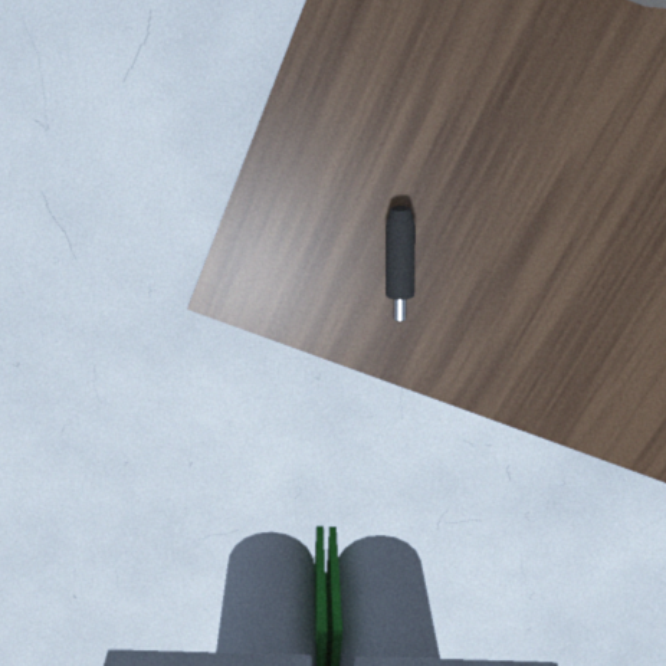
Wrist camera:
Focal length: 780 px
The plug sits eight inches from the gripper's fingertips.
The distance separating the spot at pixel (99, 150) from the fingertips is nine inches.
